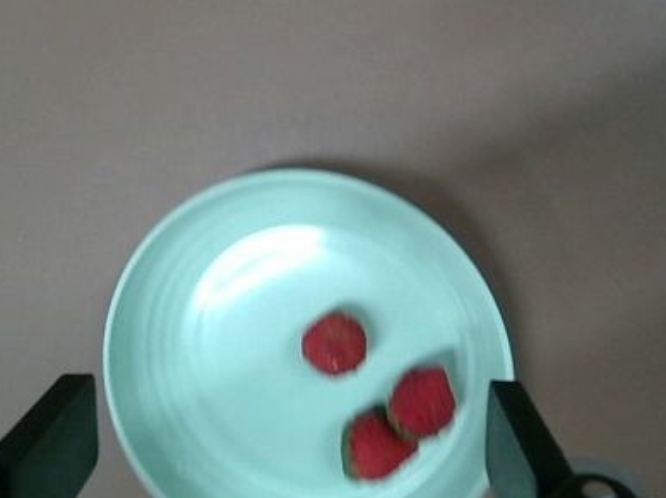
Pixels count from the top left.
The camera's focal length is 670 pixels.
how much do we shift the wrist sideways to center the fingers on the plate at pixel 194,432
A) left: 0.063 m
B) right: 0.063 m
A) left: 0.063 m
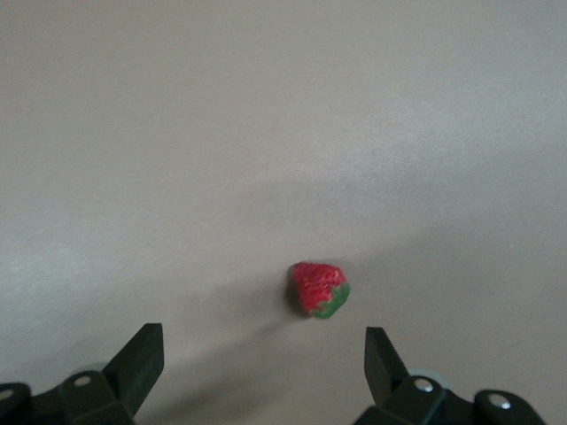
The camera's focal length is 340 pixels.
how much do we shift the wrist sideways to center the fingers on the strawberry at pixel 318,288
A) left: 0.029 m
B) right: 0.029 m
B) right: 0.029 m
